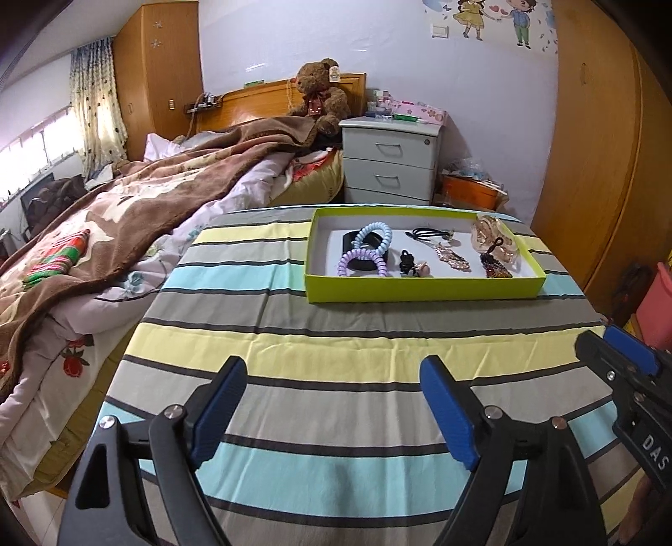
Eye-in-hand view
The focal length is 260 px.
For this image, determine the depth of the spot at (x=435, y=282). [inches]
Answer:
It's roughly 9.0 inches from the lens.
If you measured from the camera, would the spot at (x=206, y=324) or the spot at (x=435, y=375) be closer?
Answer:
The spot at (x=435, y=375), by the look of it.
Say how much deeper the spot at (x=392, y=91) sits than the spot at (x=412, y=338). [inches]
Answer:
My estimate is 34.0 inches.
Let me know the depth of the spot at (x=242, y=474). [inches]
Answer:
Depth: 5.3 inches.
Depth reading at the spot at (x=431, y=400) in inches?
Answer:
Around 3.8 inches.
I need the actual distance from the spot at (x=206, y=324) to the spot at (x=435, y=282), not the on-screen one. [inches]
Answer:
Estimated: 8.9 inches.
Not the pixel distance, the real one: how far is the spot at (x=435, y=375) from the spot at (x=392, y=91) in inches?
Answer:
Close to 59.9 inches.
